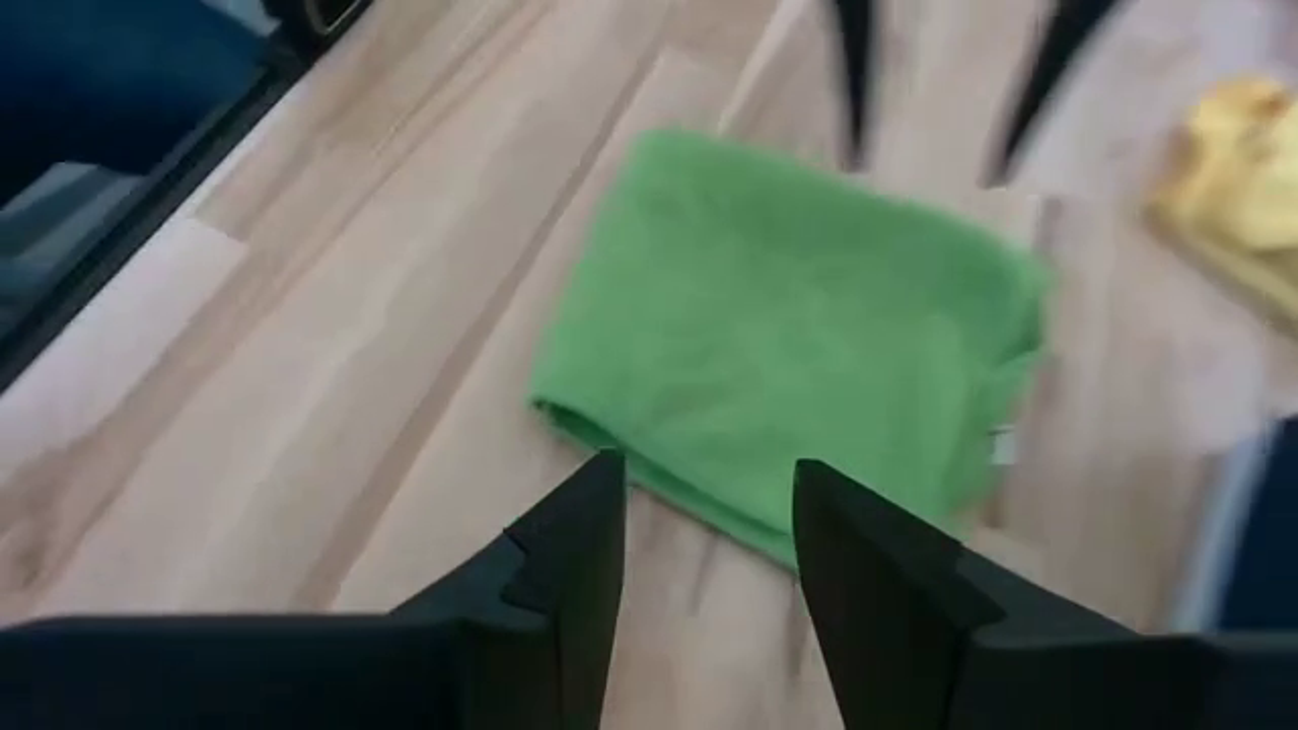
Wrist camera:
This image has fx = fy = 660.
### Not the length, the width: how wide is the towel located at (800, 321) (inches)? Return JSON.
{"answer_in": 7.5}

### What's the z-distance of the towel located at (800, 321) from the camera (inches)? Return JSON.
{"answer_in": 11.4}

